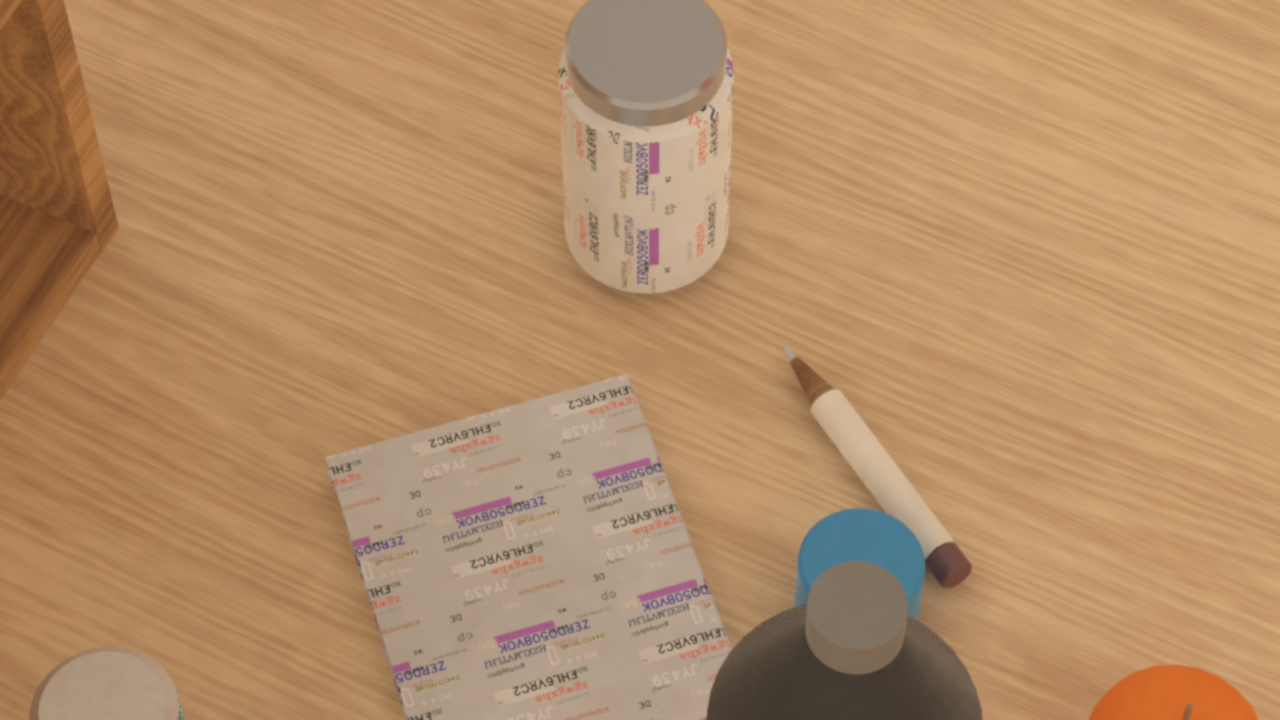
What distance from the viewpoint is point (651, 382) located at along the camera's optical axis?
1.380 metres

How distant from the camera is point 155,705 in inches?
45.30

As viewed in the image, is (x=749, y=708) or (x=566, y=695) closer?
(x=749, y=708)

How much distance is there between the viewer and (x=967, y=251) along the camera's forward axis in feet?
4.644

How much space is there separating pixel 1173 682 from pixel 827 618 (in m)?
0.307

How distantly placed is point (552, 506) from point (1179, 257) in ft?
0.984

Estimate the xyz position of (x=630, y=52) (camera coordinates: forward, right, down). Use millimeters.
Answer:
(1305, -4, -123)

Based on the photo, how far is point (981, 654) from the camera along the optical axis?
131.0 cm

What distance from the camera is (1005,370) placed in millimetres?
1383

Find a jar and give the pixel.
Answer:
[646,141]

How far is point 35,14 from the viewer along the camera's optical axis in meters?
1.280

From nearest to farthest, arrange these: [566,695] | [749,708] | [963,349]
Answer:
1. [749,708]
2. [566,695]
3. [963,349]

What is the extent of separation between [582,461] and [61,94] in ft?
0.851

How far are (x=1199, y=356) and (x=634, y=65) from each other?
0.280m

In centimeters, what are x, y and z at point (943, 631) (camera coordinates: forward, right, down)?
(131.6, 12.3, 11.0)

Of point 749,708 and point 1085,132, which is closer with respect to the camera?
point 749,708

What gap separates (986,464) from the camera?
135.8cm

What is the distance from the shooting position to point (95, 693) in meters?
1.153
